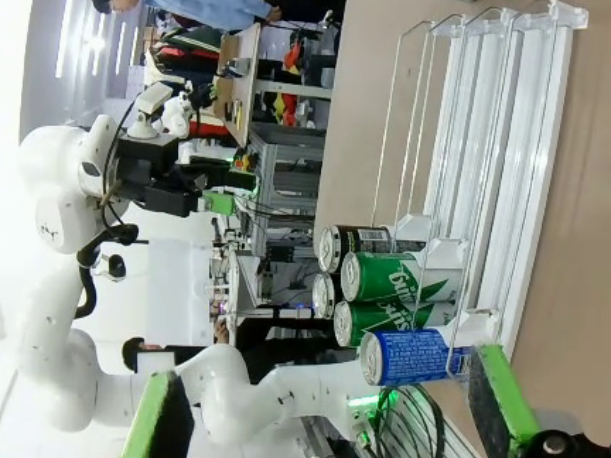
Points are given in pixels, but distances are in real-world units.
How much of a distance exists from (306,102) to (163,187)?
10.720 ft

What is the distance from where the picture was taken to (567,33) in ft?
1.324

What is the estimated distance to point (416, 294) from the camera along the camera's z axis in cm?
53.3

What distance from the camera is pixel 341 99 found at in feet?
3.387

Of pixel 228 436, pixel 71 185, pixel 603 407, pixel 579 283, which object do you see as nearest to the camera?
pixel 603 407

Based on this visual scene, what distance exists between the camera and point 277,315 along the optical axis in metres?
3.079

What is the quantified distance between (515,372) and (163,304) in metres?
2.651

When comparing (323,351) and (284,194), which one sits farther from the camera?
(323,351)

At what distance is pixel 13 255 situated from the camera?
12.476 ft

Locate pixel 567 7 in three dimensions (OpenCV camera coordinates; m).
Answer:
(0.226, -0.197, 0.384)

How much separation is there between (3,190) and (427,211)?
403.1 cm

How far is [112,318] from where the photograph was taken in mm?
3599

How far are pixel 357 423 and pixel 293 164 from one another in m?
2.095

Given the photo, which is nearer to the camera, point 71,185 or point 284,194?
point 71,185

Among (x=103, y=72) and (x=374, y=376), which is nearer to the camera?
(x=374, y=376)

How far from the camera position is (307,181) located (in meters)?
2.971

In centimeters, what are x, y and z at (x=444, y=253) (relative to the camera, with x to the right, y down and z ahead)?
(15.0, 2.7, 54.5)

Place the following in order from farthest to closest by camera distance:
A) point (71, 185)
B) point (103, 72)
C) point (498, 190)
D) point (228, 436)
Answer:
1. point (103, 72)
2. point (228, 436)
3. point (71, 185)
4. point (498, 190)

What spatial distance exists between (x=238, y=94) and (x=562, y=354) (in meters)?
2.376

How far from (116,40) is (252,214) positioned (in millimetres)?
4506

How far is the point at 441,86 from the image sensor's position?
641 millimetres

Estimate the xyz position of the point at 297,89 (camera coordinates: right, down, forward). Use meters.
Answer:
(-0.045, -0.659, 2.394)

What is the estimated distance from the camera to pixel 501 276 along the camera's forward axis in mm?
495
